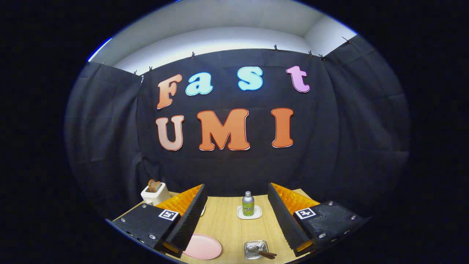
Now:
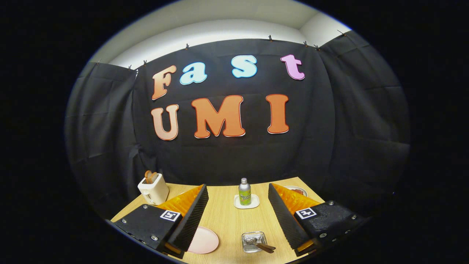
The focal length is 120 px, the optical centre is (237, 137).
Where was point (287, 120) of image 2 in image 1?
[291, 134]
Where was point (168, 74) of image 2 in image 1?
[174, 83]
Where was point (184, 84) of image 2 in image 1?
[189, 95]
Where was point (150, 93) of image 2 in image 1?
[155, 101]
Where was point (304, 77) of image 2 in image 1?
[309, 89]
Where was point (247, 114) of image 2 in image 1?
[252, 128]
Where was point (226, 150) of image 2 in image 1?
[230, 163]
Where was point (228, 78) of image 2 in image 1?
[234, 90]
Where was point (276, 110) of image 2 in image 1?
[281, 124]
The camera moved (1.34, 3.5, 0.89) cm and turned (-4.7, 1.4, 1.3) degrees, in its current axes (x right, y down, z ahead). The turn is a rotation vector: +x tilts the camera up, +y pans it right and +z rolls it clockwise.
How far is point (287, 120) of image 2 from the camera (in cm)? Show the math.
Match in image 1: (291, 134)
Lens distortion: small
With the camera's turn undone = (291, 134) rotated by (4.7, -1.4, -1.3) degrees = (288, 123)
Shift in y = 123 - 120 = 3 px, too small to triangulate
Estimated depth ≈ 77.8 cm
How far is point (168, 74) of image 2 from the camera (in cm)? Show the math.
Match in image 1: (174, 83)
Lens distortion: too large to triangulate
Estimated depth ≈ 76.2 cm
